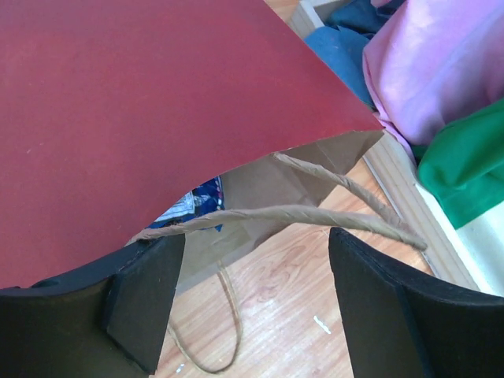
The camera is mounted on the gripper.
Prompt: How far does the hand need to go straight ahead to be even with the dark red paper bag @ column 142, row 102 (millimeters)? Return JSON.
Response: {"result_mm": 95}

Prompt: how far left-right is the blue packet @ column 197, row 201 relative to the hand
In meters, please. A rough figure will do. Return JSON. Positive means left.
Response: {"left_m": 0.06}

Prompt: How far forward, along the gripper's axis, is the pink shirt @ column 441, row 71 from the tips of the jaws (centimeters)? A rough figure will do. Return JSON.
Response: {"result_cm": 23}

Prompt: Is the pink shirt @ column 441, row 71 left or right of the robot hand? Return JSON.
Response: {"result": "right"}

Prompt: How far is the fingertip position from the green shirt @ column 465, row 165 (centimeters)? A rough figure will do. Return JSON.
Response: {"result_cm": 29}

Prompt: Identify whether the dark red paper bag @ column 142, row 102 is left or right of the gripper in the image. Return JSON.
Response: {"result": "left"}

